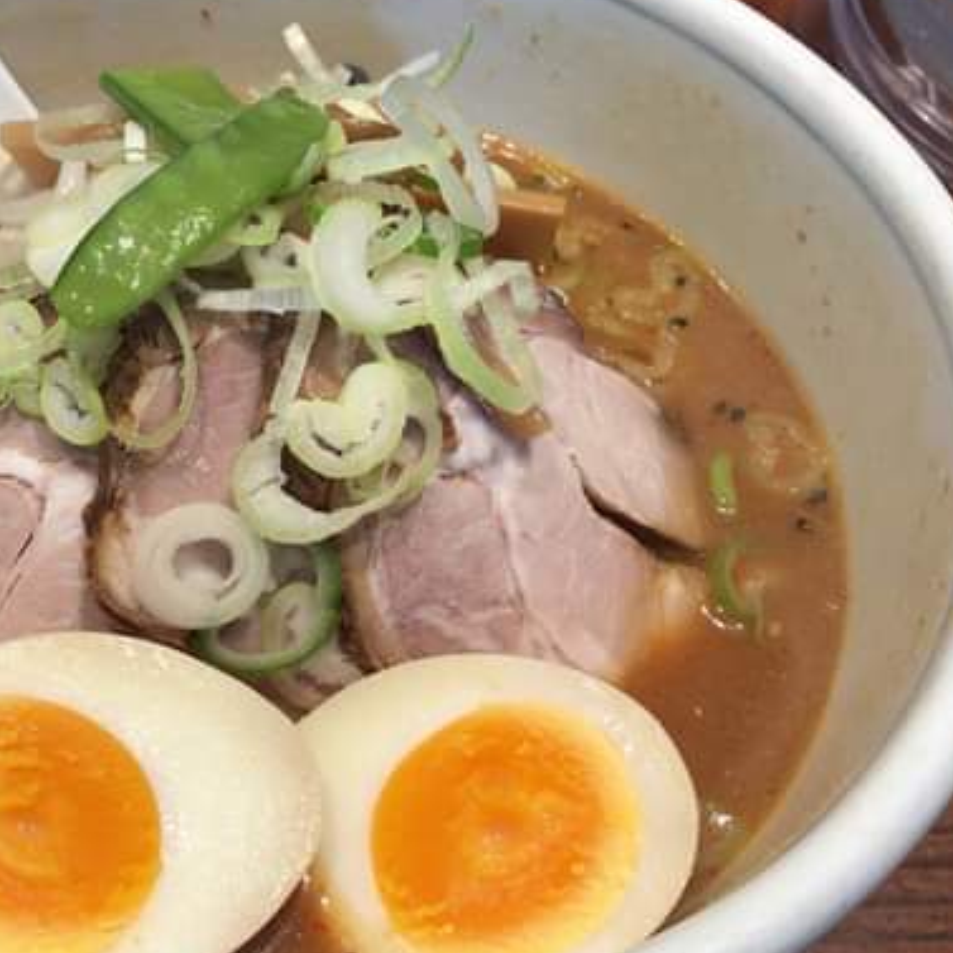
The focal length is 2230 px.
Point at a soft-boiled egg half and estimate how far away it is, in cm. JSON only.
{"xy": [69, 815], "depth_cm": 27.5}
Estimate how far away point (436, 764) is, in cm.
28.3
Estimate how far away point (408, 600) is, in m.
0.307
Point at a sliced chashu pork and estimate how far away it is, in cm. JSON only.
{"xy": [534, 532], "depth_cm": 31.3}
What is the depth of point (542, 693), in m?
0.291
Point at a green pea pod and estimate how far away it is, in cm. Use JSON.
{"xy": [185, 211], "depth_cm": 29.8}
